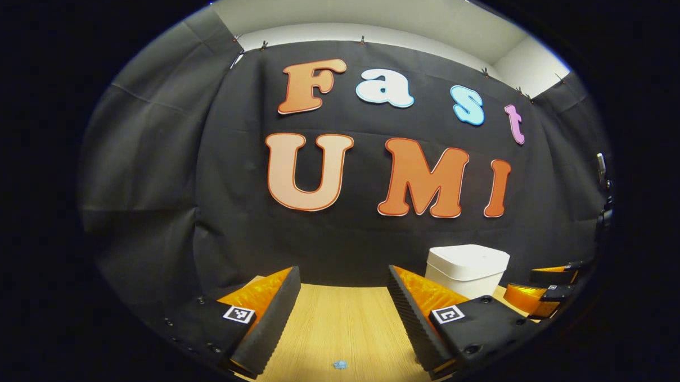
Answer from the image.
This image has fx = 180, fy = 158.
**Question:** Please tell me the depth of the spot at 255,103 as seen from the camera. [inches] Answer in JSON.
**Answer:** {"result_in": 26.5}

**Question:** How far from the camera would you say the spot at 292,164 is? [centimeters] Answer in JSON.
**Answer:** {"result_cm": 64.8}

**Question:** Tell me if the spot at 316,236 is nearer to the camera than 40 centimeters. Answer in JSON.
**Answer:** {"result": false}

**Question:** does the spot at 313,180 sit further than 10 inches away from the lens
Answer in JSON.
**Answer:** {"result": true}

